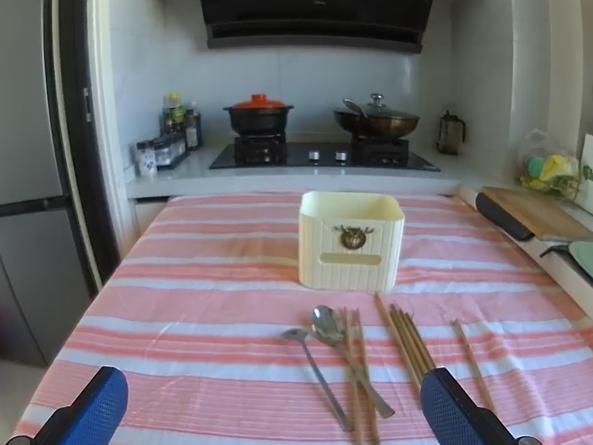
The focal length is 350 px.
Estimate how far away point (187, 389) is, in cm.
38.6
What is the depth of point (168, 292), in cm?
56.4
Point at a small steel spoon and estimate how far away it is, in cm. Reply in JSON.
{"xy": [296, 334], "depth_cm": 46.8}
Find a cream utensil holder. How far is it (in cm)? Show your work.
Position in the image: (349, 234)
Opposite edges: (299, 239), (400, 243)
Size in pixels = sqrt((400 - 299)^2 + (243 - 239)^2) = 101 px
Actual size ≈ 15.7 cm
Depth = focal length * actual size / size in pixels = 350 * 15.7 / 101 = 54.4 cm
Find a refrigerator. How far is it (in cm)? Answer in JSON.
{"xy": [19, 252], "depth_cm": 103.7}
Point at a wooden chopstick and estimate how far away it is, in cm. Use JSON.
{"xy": [346, 321], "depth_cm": 48.7}
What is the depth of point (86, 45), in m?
0.696
